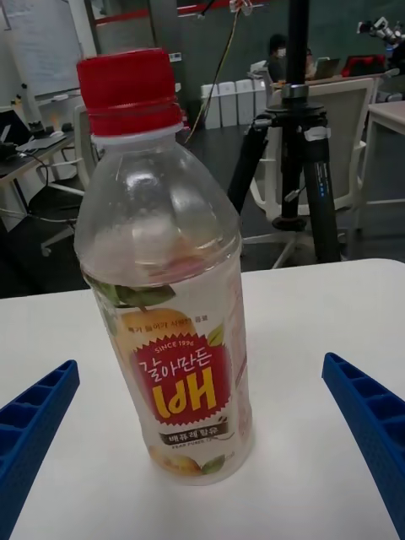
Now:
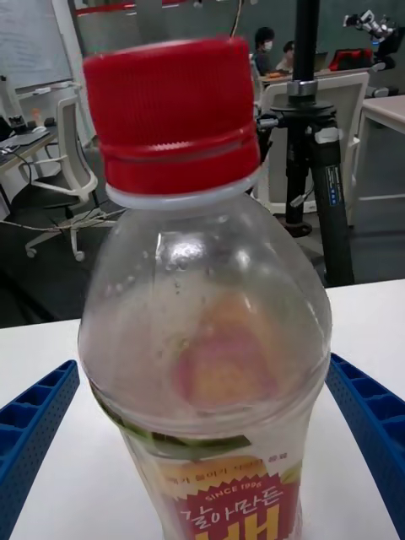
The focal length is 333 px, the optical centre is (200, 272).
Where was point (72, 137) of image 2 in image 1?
[88, 141]
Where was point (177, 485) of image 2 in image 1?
[134, 334]
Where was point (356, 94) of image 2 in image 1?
[361, 99]
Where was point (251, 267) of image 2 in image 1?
[173, 181]
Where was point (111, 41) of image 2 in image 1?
[128, 50]
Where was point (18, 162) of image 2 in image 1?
[36, 164]
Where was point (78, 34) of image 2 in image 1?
[96, 43]
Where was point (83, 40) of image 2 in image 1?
[101, 48]
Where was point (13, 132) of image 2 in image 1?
[33, 137]
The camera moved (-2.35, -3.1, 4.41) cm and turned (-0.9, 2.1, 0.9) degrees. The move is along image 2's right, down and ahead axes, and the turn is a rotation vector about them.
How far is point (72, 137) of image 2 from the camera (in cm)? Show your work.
Same point in image 1: (88, 141)
Lens distortion: small
Without the rotation = (88, 141) rotated by (0.9, -2.1, -0.9) degrees = (71, 135)
Parallax in y = 135 - 137 = -2 px, too small to triangulate
Estimated depth: about 201.2 cm
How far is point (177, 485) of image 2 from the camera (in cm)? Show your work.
Same point in image 1: (134, 334)
Lens distortion: small
Without the rotation = (134, 334) rotated by (0.9, -2.1, -0.9) degrees = (122, 330)
Parallax in y = 330 - 485 = -155 px
Pixels from centre = 330 - 272 = 58 px
Depth = (focal length * move down - pixels from centre * move ahead) / parallax = (333 * (-3.1) - 58 * 4.41) / (-155) = (-1032.3 - 255.78) / (-155) = -1288.08 / (-155) = 8.3 cm
